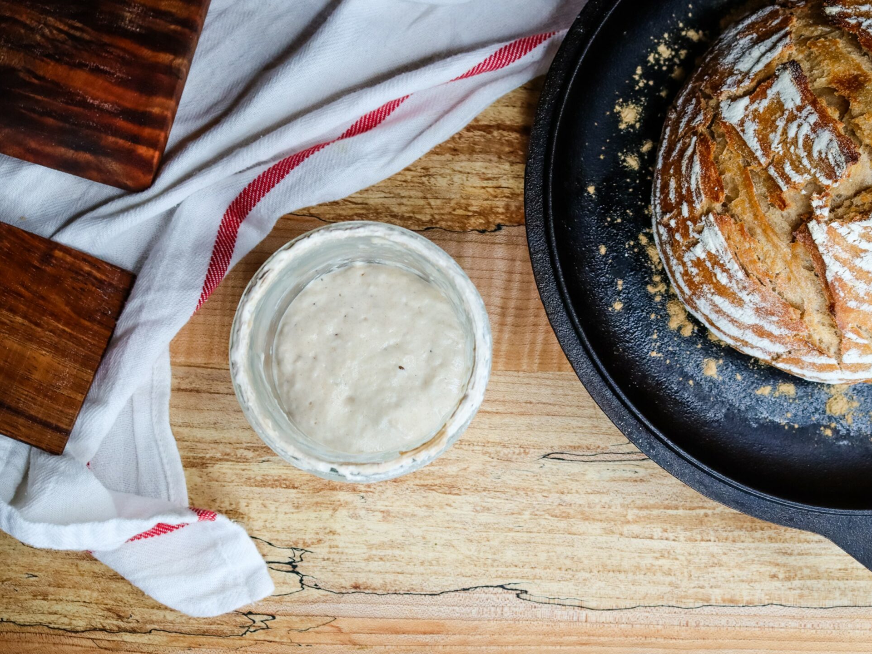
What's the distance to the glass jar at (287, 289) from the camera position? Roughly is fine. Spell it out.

Thirty-six centimetres

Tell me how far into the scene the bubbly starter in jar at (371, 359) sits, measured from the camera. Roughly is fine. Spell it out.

Thirty-five centimetres

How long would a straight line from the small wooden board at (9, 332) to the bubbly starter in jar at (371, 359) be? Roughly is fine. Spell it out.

Fifteen centimetres

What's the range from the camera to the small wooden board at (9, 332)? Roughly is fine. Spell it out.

Thirty-six centimetres

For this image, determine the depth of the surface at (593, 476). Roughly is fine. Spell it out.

Thirty-eight centimetres

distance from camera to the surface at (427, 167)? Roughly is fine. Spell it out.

Thirty-eight centimetres

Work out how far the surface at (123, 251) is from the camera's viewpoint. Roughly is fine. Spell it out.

Thirty-seven centimetres

